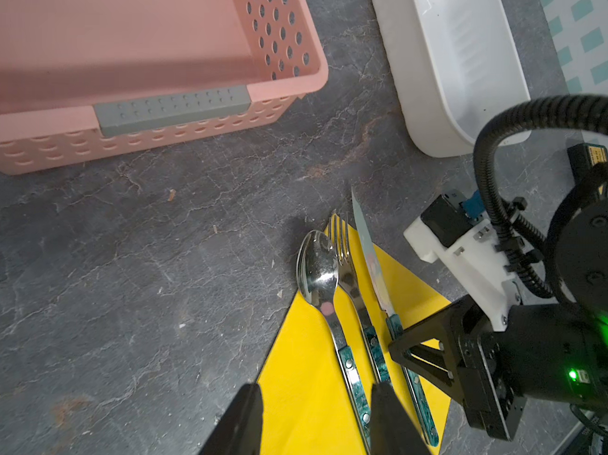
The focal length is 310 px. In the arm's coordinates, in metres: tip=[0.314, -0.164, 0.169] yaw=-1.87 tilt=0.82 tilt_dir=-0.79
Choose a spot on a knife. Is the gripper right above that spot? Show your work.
Knife: pixel (394, 325)
Where the gripper would land: (213, 345)
Gap right in the image ≈ 0.162 m
Gap up in the image ≈ 0.009 m
Image right, in the arm's axes = (cos(yaw), sin(yaw)) = (cos(-1.87), sin(-1.87)) = (-0.295, -0.956)
Image up, in the arm's axes = (-sin(yaw), cos(yaw)) = (0.956, -0.295)
Move = gap right × image right + gap up × image up = 0.162 × (-0.295, -0.956) + 0.009 × (0.956, -0.295) = (-0.039, -0.158) m
Target = tip + move = (0.314, -0.164) + (-0.039, -0.158) = (0.275, -0.322) m
Distance to move = √((-0.039)² + (-0.158)²) = 0.163 m
Lined up (within 0.02 m)? 0.163 ≥ 0.02, so no
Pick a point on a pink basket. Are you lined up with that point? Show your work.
Pink basket: pixel (11, 47)
Where the gripper would land: (213, 345)
Gap right in the image ≈ -0.142 m
Gap up in the image ≈ 0.181 m
Image right, in the arm's axes = (cos(yaw), sin(yaw)) = (cos(-1.87), sin(-1.87)) = (-0.295, -0.956)
Image up, in the arm's axes = (-sin(yaw), cos(yaw)) = (0.956, -0.295)
Move = gap right × image right + gap up × image up = -0.142 × (-0.295, -0.956) + 0.181 × (0.956, -0.295) = (0.215, 0.082) m
Target = tip + move = (0.314, -0.164) + (0.215, 0.082) = (0.529, -0.082) m
Distance to move = √(0.215² + 0.082²) = 0.230 m
Lined up (within 0.02 m)? 0.230 ≥ 0.02, so no
